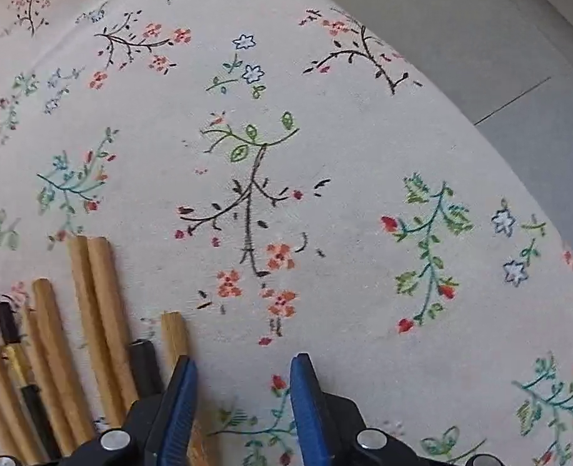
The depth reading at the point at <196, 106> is 5.9 in.
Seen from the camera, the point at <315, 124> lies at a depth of 5.6 in.
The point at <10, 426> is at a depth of 5.1 in.
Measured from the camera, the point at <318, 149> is 5.5 in away.
